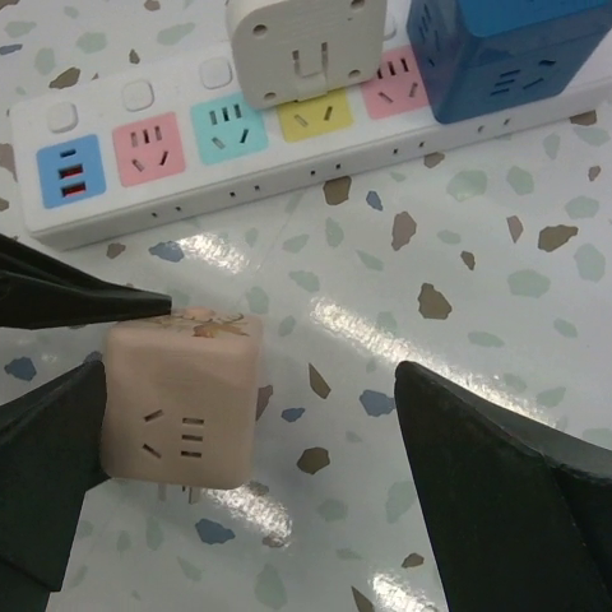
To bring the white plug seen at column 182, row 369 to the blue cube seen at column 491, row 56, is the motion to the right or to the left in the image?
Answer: right
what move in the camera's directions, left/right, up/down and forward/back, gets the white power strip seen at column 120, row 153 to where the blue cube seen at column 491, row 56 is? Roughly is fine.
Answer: 6in to the right, then 1in up, then 3in back
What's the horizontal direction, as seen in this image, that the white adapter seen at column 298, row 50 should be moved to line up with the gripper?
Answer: left
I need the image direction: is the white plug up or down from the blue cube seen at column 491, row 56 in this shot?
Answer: down
